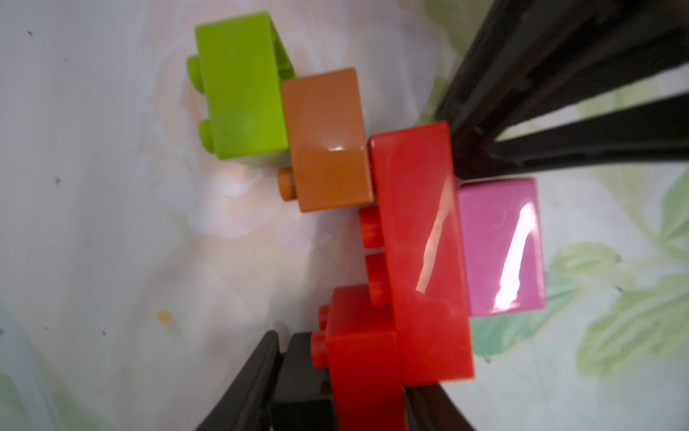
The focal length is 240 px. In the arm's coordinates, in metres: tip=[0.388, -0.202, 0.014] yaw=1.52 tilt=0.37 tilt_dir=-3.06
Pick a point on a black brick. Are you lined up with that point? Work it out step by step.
Black brick: pixel (298, 377)
Spot straight below the gripper: (337, 345)
Offset right in the picture ≈ -0.011 m
Offset up in the picture ≈ 0.001 m
Picture right, in the arm's axes = (cos(yaw), sin(yaw)) = (cos(1.52), sin(1.52)) = (0.051, 0.999)
Picture up, in the arm's axes = (-sin(yaw), cos(yaw)) = (-0.999, 0.051)
Move = offset right × picture right + offset up × picture up = -0.011 × (0.051, 0.999) + 0.001 × (-0.999, 0.051) = (-0.002, -0.011) m
Goal = tip + move = (0.388, -0.202) + (-0.002, -0.011) = (0.386, -0.213) m
Length of the move = √((-0.002)² + (-0.011)²) = 0.011 m
Lined up (within 0.02 m)? 0.011 < 0.02, so yes
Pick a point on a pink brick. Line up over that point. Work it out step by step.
Pink brick: pixel (500, 246)
Spot straight below the gripper: (337, 345)
Offset right in the picture ≈ 0.048 m
Offset up in the picture ≈ 0.043 m
Picture right, in the arm's axes = (cos(yaw), sin(yaw)) = (cos(1.52), sin(1.52)) = (0.051, 0.999)
Picture up, in the arm's axes = (-sin(yaw), cos(yaw)) = (-0.999, 0.051)
Move = offset right × picture right + offset up × picture up = 0.048 × (0.051, 0.999) + 0.043 × (-0.999, 0.051) = (-0.041, 0.050) m
Goal = tip + move = (0.388, -0.202) + (-0.041, 0.050) = (0.347, -0.152) m
Length of the move = √((-0.041)² + 0.050²) = 0.065 m
Lined up before the move (within 0.02 m)? 0.065 ≥ 0.02, so no
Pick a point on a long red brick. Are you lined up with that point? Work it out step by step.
Long red brick: pixel (421, 299)
Spot straight below the gripper: (337, 345)
Offset right in the picture ≈ 0.024 m
Offset up in the picture ≈ 0.030 m
Picture right, in the arm's axes = (cos(yaw), sin(yaw)) = (cos(1.52), sin(1.52)) = (0.051, 0.999)
Picture up, in the arm's axes = (-sin(yaw), cos(yaw)) = (-0.999, 0.051)
Move = offset right × picture right + offset up × picture up = 0.024 × (0.051, 0.999) + 0.030 × (-0.999, 0.051) = (-0.029, 0.026) m
Goal = tip + move = (0.388, -0.202) + (-0.029, 0.026) = (0.359, -0.176) m
Length of the move = √((-0.029)² + 0.026²) = 0.039 m
Lined up (within 0.02 m)? 0.039 ≥ 0.02, so no
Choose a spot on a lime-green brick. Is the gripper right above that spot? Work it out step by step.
Lime-green brick: pixel (243, 86)
Spot straight below the gripper: (337, 345)
Offset right in the picture ≈ -0.025 m
Offset up in the picture ≈ 0.085 m
Picture right, in the arm's axes = (cos(yaw), sin(yaw)) = (cos(1.52), sin(1.52)) = (0.051, 0.999)
Picture up, in the arm's axes = (-sin(yaw), cos(yaw)) = (-0.999, 0.051)
Move = offset right × picture right + offset up × picture up = -0.025 × (0.051, 0.999) + 0.085 × (-0.999, 0.051) = (-0.086, -0.021) m
Goal = tip + move = (0.388, -0.202) + (-0.086, -0.021) = (0.302, -0.223) m
Length of the move = √((-0.086)² + (-0.021)²) = 0.089 m
Lined up (within 0.02 m)? 0.089 ≥ 0.02, so no
